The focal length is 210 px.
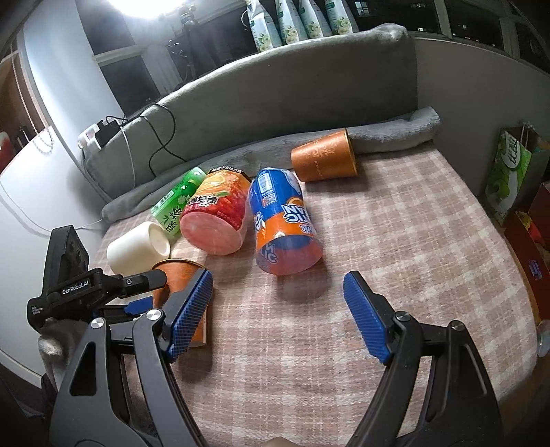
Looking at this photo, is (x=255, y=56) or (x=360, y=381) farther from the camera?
(x=255, y=56)

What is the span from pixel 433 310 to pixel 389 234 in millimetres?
98

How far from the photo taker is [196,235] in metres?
0.24

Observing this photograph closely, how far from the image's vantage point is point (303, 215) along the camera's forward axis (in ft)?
0.68

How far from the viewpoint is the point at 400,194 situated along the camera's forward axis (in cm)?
24.0

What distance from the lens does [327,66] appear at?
0.876 ft

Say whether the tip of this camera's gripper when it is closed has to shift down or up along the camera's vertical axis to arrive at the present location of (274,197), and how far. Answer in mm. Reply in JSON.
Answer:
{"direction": "up", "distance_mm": 57}

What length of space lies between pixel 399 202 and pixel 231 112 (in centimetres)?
30.5

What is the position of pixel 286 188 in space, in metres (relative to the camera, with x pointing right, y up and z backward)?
(0.011, 0.031, -0.229)

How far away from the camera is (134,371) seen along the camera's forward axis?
0.17 m

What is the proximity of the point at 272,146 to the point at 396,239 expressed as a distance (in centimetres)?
23.8

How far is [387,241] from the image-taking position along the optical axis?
20.5 cm

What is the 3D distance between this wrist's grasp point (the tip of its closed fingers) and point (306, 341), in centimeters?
8.7

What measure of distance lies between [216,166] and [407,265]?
33.7 cm

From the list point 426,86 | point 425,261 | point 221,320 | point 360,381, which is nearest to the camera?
point 360,381

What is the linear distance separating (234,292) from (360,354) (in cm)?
15.0

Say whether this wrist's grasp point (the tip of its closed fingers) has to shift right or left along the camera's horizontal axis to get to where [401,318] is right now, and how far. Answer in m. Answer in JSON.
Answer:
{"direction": "right", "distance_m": 0.050}

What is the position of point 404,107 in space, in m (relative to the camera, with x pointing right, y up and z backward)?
(0.232, 0.198, -0.295)

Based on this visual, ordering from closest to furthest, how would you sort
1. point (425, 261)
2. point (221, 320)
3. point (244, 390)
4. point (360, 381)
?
1. point (360, 381)
2. point (244, 390)
3. point (425, 261)
4. point (221, 320)

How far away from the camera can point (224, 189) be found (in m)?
0.24

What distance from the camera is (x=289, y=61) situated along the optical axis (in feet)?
0.88

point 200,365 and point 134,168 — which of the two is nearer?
point 200,365

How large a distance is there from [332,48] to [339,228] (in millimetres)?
275

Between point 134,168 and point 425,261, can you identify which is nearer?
point 425,261

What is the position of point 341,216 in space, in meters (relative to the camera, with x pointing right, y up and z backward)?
(0.080, 0.001, -0.252)

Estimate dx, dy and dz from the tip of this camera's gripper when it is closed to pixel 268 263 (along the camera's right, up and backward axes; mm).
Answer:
(-8, -8, -73)

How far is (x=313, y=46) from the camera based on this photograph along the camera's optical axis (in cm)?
24.7
